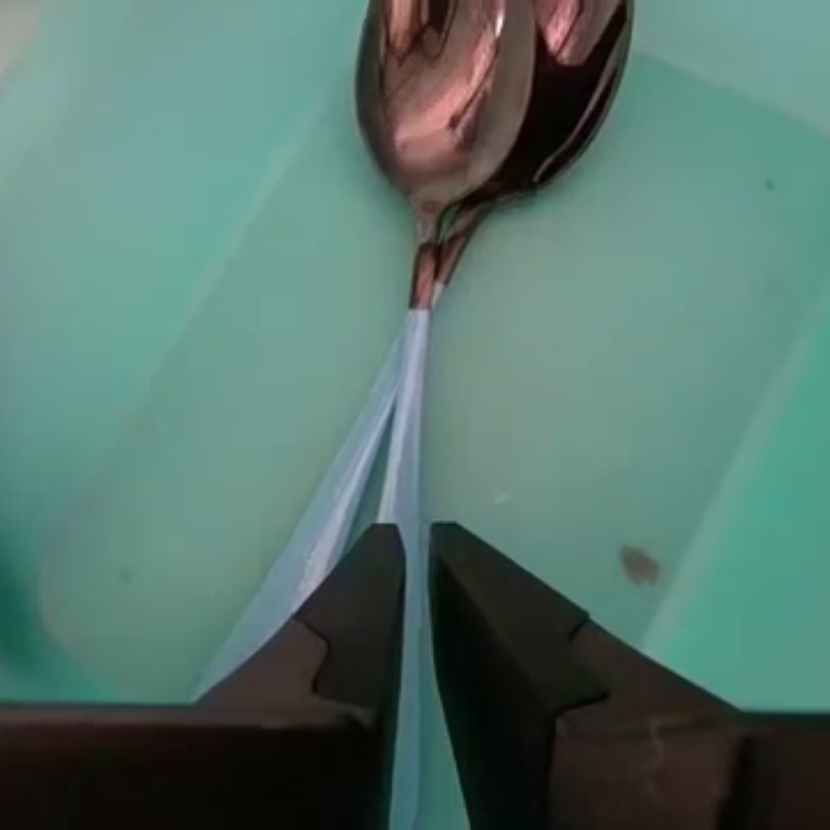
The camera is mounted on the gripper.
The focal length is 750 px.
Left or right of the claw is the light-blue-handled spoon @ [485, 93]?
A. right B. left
A
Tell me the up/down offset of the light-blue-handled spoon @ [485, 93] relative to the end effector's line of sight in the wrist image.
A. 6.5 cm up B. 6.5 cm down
A
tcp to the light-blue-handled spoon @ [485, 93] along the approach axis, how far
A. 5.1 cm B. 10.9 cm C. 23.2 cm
A
